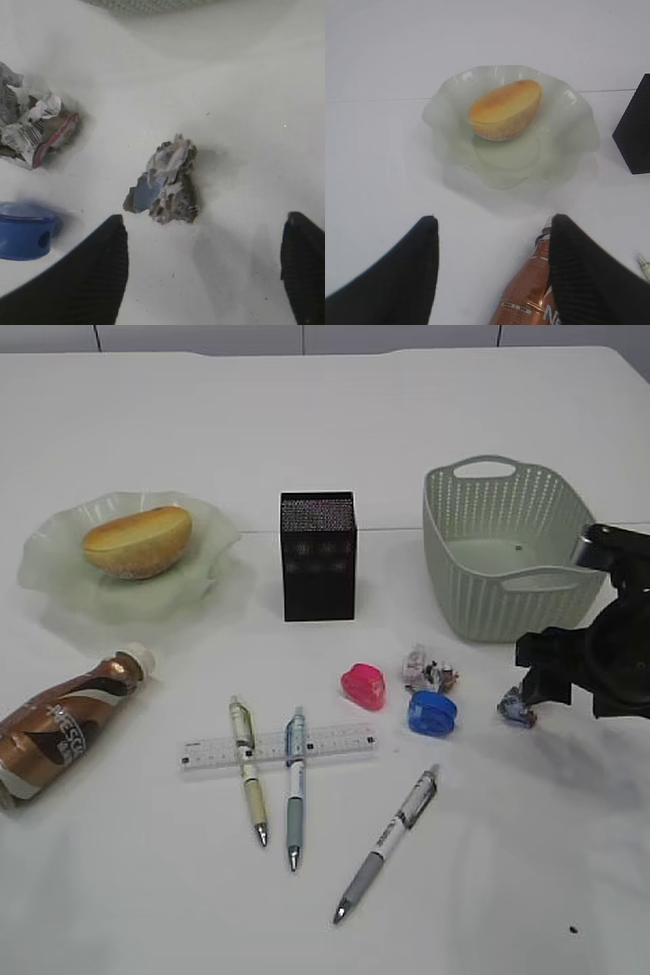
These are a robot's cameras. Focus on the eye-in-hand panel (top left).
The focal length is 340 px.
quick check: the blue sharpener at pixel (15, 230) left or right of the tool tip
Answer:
left
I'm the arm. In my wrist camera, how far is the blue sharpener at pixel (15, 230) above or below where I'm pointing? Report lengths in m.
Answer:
down 0.018 m
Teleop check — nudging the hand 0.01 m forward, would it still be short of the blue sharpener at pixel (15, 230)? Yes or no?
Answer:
yes
